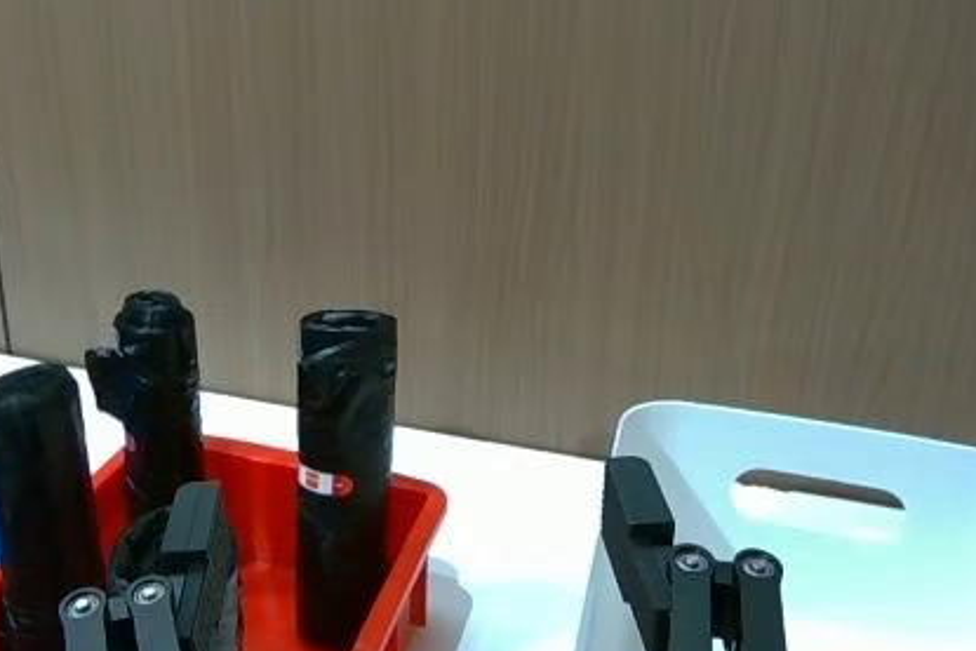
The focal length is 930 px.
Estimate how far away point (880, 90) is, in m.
0.499
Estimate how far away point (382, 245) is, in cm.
61.8
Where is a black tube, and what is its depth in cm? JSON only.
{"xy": [346, 349], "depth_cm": 41.4}
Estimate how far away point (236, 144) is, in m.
0.628
